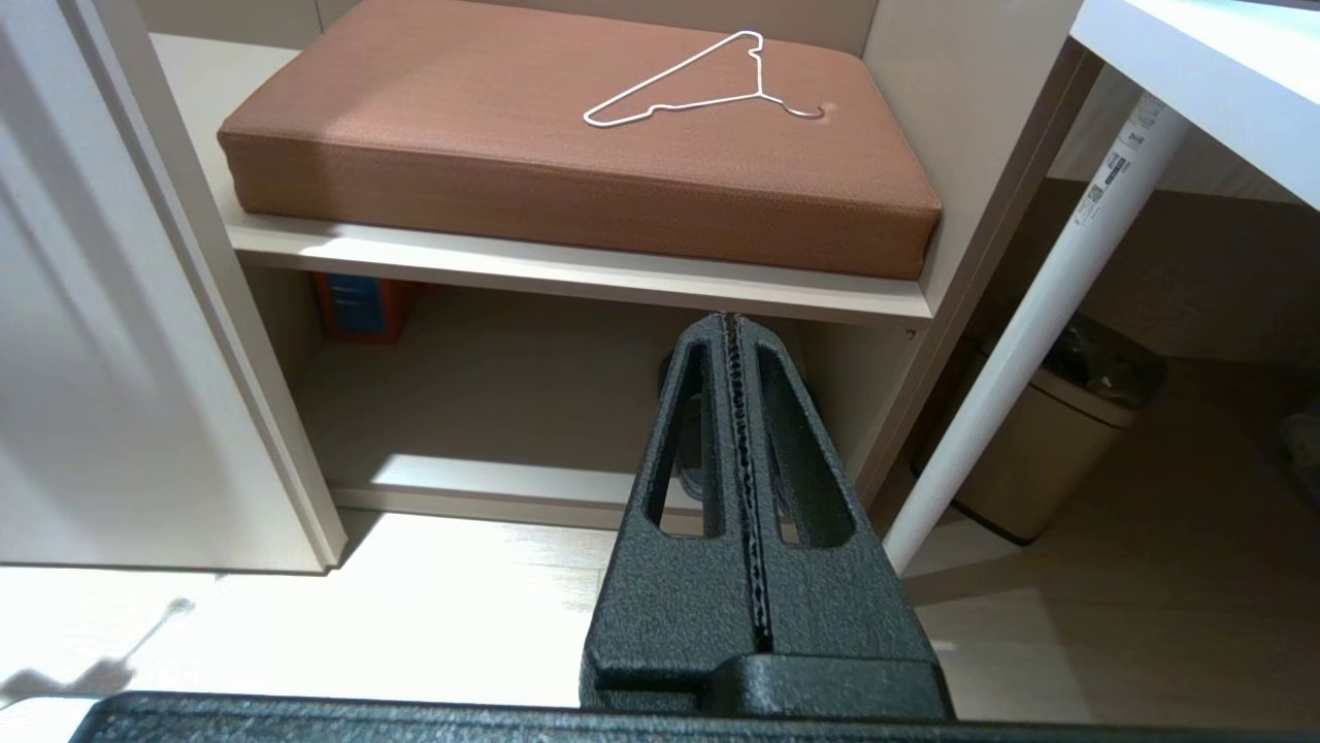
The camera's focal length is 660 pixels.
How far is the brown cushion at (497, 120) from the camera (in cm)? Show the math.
True size ≈ 65.8 cm
Opposite edges: (252, 96), (917, 163)
Apparent size = √((917 − 252)² + (163 − 96)²) = 668 px
Distance from the camera = focal length × true size / apparent size = 660 × 65.8 / 668 = 65.0 cm
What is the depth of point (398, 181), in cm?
61.6
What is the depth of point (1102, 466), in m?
1.09
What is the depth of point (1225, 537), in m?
1.01
